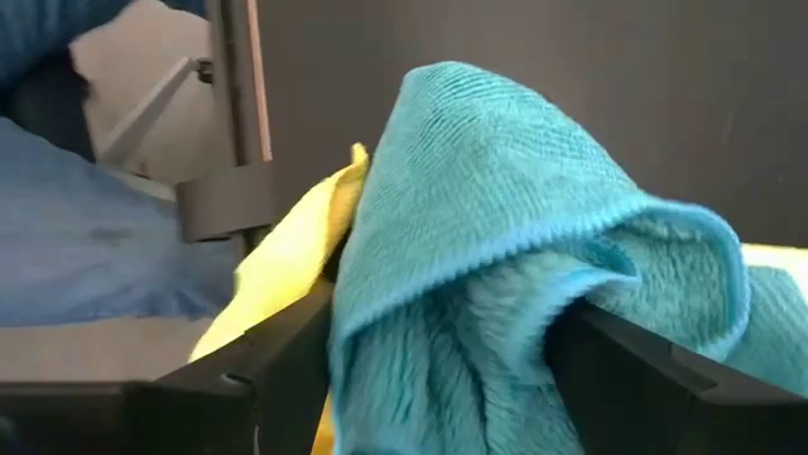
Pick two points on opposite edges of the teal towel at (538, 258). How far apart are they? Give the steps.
Real size: about 9.3 cm
Endpoints: (341, 258), (742, 258)
Apparent size = 742 - 341 = 401 px
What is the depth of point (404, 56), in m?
0.159
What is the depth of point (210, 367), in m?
0.062
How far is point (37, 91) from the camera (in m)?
0.548
